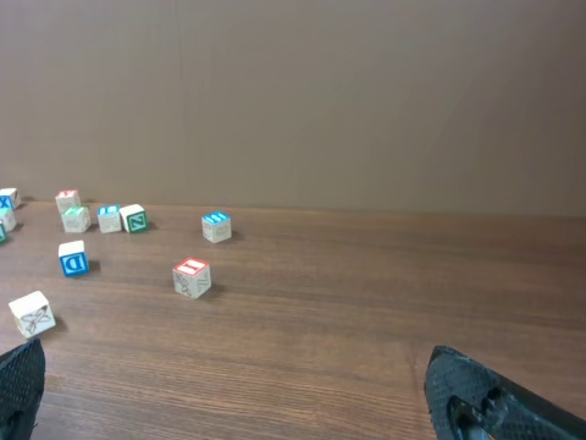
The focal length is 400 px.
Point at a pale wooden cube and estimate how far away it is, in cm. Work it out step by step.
Location: (32, 311)
Opposite edges: (24, 297), (40, 331)
Span in the image = √((40 - 24)² + (331 - 297)²) = 38 px
Physical span ≈ 3.7 cm
Distance from the camera = focal length × physical span / span in the image = 400 × 3.7 / 38 = 38.9 cm
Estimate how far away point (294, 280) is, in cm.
44.5
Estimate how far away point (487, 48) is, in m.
0.479
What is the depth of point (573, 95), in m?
0.484
